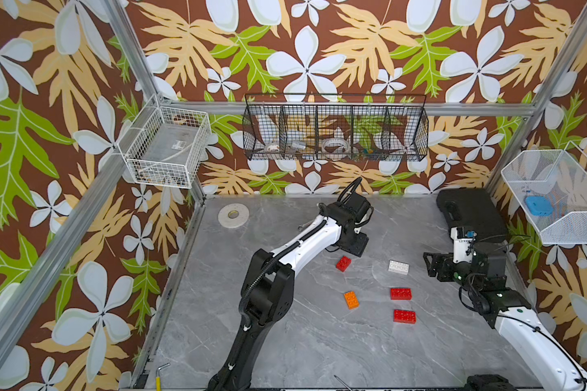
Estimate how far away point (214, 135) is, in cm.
104.8
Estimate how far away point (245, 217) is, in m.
1.152
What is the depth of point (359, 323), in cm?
90.2
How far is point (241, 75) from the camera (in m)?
0.881
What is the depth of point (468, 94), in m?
0.931
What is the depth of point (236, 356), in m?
0.623
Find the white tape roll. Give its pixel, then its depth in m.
(232, 215), 1.157 m
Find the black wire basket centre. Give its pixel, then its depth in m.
(318, 126), 0.983 m
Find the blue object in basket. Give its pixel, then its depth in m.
(539, 205), 0.836 m
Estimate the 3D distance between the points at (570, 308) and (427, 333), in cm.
39.2
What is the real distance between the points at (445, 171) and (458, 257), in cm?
54.1
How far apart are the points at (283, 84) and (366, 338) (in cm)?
80.0
